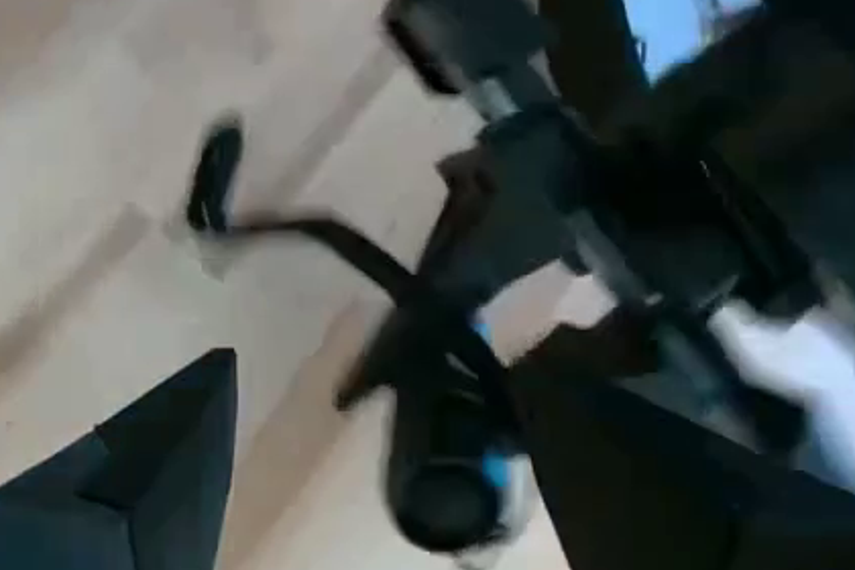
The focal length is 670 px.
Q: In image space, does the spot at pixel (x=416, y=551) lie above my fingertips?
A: No.
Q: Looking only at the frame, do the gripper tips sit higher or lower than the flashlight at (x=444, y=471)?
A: In the frame, the gripper tips appear higher than the flashlight at (x=444, y=471).
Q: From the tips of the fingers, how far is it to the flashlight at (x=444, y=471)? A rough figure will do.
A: It measures 3 cm.
